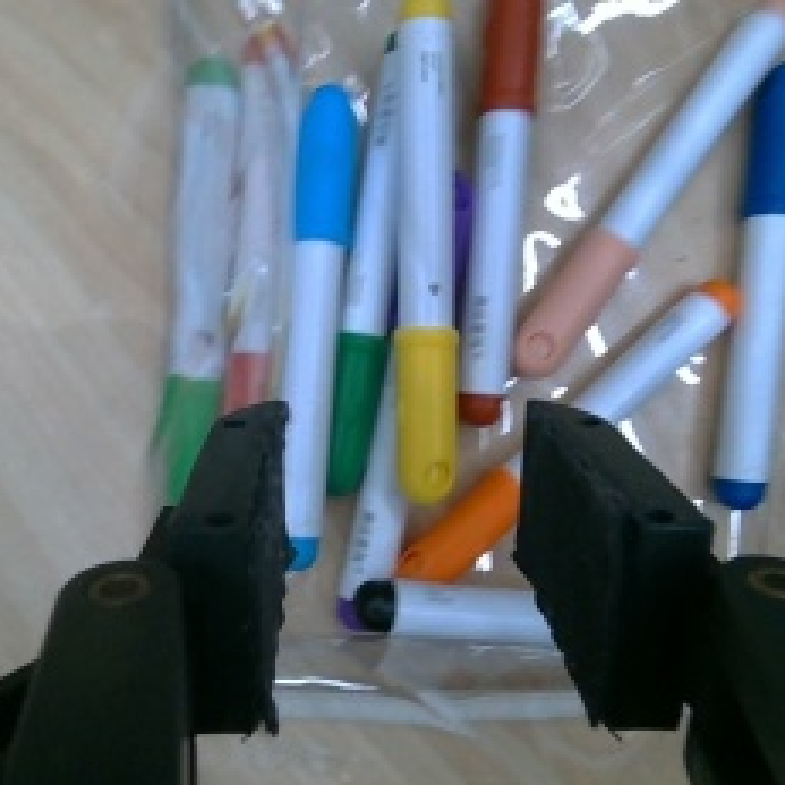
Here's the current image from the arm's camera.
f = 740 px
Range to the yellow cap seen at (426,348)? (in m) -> 0.20 metres
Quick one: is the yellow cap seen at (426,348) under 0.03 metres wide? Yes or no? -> yes
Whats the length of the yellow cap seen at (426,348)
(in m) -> 0.05 metres
